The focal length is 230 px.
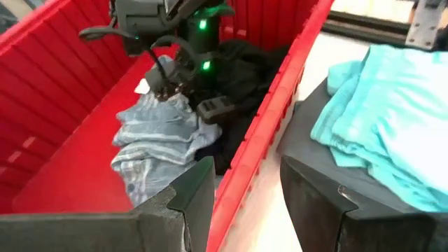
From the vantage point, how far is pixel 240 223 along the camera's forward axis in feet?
1.253

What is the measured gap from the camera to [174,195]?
68mm

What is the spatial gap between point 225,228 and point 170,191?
132 millimetres

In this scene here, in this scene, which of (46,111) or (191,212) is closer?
(191,212)

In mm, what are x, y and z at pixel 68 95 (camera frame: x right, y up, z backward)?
(-323, 68, -459)

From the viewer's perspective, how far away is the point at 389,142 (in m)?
0.300

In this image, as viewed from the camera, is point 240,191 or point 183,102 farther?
point 183,102

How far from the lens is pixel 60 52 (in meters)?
0.420

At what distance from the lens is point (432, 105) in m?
0.316

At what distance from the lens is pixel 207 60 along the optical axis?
1.061 ft

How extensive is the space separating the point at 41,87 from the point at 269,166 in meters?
0.445

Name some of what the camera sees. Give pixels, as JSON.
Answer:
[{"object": "mottled blue-grey shirt", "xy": [157, 140]}, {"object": "black garment", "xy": [245, 63]}]

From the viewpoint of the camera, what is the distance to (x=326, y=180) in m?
0.079

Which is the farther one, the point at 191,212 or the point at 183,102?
the point at 183,102

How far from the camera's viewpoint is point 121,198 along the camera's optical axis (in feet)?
1.342

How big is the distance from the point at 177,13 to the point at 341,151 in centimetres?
30.6

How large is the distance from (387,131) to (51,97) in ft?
1.890

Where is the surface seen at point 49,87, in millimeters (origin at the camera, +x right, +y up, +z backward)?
(-333, 79, -424)
